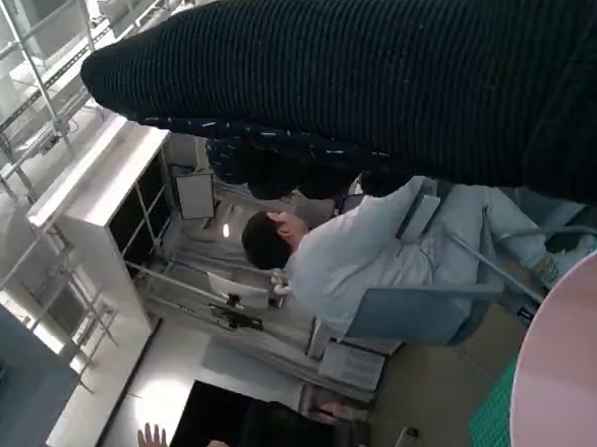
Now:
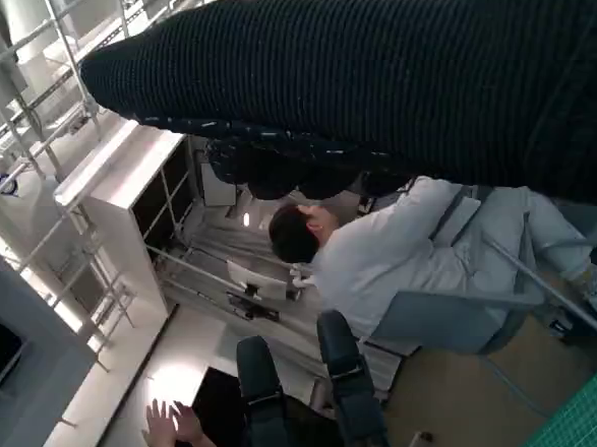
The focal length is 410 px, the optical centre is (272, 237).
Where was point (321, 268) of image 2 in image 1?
[294, 272]
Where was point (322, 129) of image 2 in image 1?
on the gripper
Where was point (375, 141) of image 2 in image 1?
on the gripper
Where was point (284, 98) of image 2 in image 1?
on the gripper
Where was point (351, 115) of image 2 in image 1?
on the gripper
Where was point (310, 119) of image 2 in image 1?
on the gripper
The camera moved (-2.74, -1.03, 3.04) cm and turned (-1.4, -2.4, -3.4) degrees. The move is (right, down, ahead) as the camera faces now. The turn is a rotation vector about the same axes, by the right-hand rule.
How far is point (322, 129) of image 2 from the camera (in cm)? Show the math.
Same point in image 1: it moves with the camera, so can't triangulate
Depth ≈ 6.8 cm
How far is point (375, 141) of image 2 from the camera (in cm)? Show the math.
Same point in image 1: it moves with the camera, so can't triangulate
Depth ≈ 6.6 cm
